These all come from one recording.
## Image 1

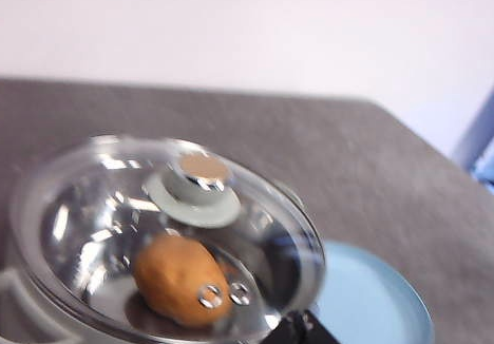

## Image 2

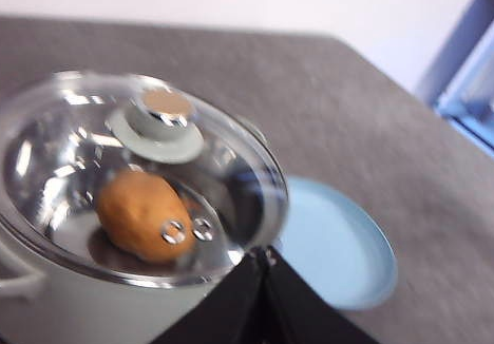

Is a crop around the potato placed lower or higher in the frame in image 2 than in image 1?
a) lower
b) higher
b
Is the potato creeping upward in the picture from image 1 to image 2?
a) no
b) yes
b
